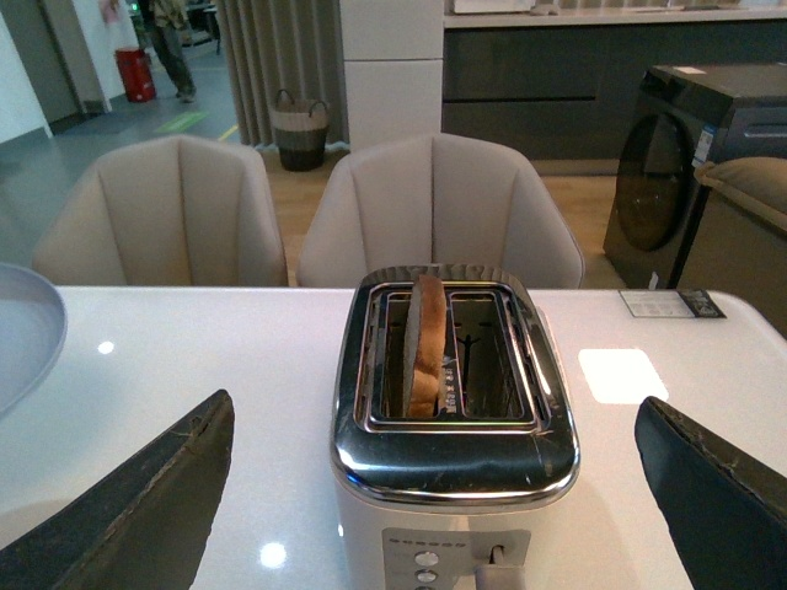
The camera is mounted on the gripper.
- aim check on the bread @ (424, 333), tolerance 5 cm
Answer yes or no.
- No
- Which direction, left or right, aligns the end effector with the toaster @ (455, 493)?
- Right
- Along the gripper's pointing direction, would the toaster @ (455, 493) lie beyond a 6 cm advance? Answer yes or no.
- Yes
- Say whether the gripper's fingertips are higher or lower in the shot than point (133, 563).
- Higher
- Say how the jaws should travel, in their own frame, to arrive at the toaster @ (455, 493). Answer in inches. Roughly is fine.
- Right by 1 in / down by 6 in / forward by 4 in
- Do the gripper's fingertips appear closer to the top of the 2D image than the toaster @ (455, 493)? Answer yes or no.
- Yes
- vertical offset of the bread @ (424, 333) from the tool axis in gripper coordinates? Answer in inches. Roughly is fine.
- Down by 4 in
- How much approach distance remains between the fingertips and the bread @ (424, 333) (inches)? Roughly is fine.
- Approx. 8 in
